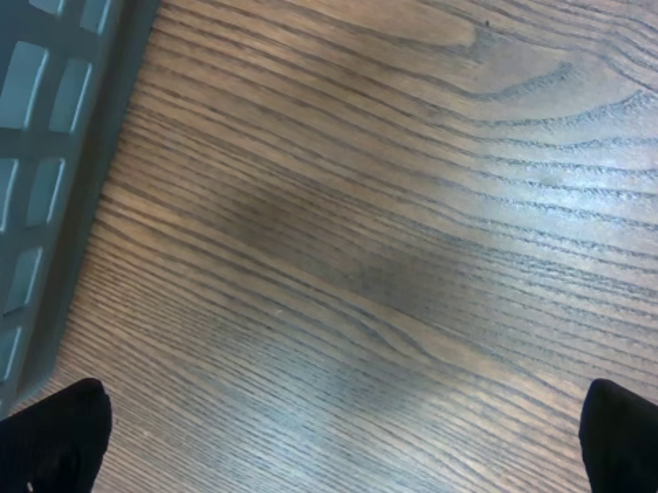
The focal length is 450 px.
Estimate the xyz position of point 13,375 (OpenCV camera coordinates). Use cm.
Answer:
(-13.6, 5.6, 19.2)

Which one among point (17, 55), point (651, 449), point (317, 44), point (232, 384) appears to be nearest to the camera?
point (651, 449)

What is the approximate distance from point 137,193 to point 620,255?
0.714 ft

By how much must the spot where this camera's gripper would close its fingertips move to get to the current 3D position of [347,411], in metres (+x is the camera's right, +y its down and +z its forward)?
(0.008, 0.045, 0.117)

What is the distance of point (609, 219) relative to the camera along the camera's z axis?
17.8cm

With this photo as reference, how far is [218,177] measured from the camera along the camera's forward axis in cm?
20.8

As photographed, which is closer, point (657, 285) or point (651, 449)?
point (651, 449)

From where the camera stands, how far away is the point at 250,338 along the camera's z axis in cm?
21.7

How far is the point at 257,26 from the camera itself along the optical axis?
194mm

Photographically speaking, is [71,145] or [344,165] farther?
[344,165]

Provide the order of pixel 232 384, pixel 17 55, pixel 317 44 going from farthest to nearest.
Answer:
pixel 232 384 > pixel 317 44 > pixel 17 55

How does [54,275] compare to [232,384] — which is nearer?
[54,275]

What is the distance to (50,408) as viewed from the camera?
3.05 inches

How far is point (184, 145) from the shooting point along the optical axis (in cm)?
20.9

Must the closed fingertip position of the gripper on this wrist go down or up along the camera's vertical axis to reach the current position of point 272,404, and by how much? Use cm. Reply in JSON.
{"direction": "down", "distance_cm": 4.4}

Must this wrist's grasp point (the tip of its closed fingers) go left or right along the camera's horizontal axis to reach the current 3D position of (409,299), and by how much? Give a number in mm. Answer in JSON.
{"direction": "right", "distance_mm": 35}

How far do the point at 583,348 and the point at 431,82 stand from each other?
5.13 inches

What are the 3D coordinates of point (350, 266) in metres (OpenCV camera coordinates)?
(0.010, 0.009, 0.202)

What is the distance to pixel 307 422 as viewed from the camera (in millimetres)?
217

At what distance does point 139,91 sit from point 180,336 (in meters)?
0.119

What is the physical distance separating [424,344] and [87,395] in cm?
14.5

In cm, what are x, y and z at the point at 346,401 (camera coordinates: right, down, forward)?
(0.8, 7.4, 21.2)

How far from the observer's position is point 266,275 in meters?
0.210

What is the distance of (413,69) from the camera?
184mm

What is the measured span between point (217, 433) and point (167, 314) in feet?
0.217

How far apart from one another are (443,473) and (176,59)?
229 millimetres

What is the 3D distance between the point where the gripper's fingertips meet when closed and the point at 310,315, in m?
0.114
